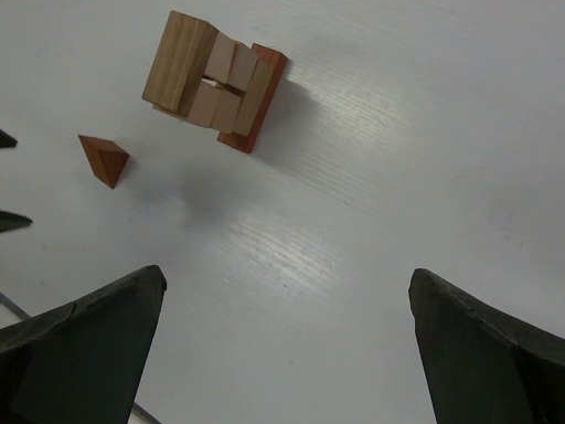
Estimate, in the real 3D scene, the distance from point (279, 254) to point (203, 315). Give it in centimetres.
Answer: ~10.0 cm
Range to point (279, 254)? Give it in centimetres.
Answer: ~38.4 cm
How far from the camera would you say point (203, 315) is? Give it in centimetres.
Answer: ~41.5 cm
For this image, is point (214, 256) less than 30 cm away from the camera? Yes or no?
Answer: no
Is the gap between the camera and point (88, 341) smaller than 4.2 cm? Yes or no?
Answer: no
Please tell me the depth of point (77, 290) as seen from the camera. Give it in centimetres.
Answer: ~47.7 cm
